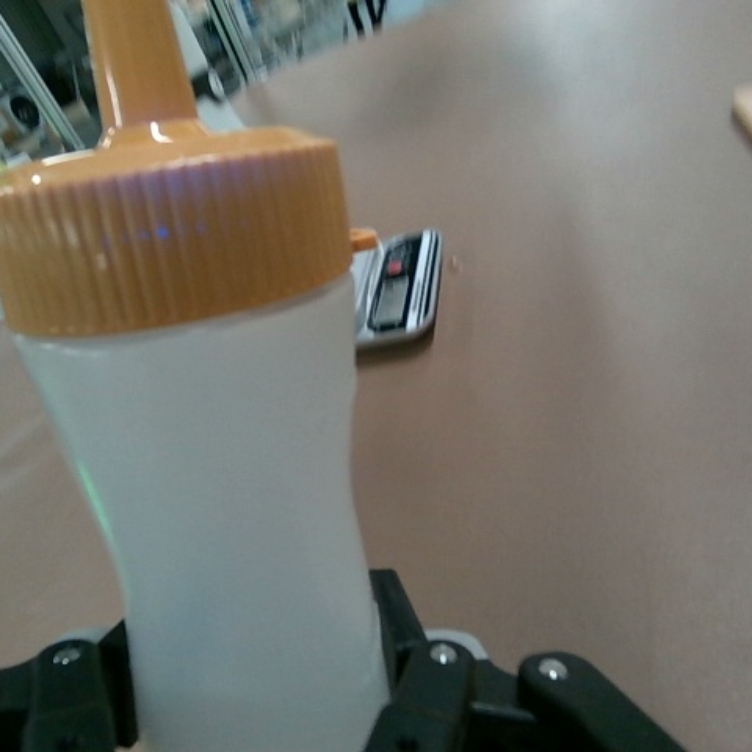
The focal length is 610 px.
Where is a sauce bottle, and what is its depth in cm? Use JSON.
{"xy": [215, 472], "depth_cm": 8.5}
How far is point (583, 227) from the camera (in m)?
0.484
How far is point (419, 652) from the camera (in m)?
0.114
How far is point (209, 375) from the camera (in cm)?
7.8
